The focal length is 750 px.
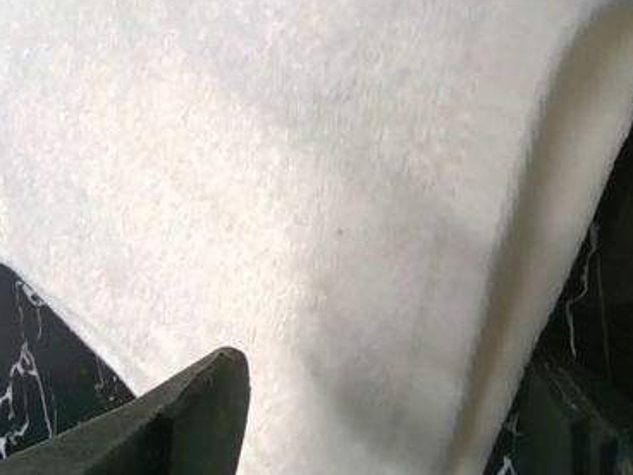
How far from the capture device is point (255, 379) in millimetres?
188

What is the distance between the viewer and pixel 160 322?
21.1cm

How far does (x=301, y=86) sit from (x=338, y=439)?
0.254ft

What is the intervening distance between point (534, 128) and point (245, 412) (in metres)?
0.08

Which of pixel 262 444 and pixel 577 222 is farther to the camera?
pixel 262 444

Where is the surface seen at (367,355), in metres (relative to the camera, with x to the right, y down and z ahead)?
(0.011, 0.025, 0.158)

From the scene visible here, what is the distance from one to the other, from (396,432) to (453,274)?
0.04 meters

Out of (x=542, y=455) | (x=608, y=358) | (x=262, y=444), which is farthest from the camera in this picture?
(x=262, y=444)

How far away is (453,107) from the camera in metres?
0.13

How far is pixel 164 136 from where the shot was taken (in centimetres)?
19.1

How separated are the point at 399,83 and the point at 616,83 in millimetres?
40

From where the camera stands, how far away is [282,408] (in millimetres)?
182

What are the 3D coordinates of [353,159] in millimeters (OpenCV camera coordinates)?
(8, -16, 151)

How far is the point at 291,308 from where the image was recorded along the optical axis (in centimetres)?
17.3

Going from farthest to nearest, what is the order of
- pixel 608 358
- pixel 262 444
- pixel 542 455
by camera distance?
1. pixel 262 444
2. pixel 608 358
3. pixel 542 455

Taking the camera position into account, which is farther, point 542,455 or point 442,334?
point 442,334

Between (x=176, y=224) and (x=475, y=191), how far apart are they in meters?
0.09

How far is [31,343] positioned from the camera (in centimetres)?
30.1

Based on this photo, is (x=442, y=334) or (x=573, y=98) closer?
(x=573, y=98)

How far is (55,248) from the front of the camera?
0.24m

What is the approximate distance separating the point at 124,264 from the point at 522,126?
0.424 ft

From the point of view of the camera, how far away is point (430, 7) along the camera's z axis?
13.2 cm

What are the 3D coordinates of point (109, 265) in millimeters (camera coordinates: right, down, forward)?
(-57, 8, 220)
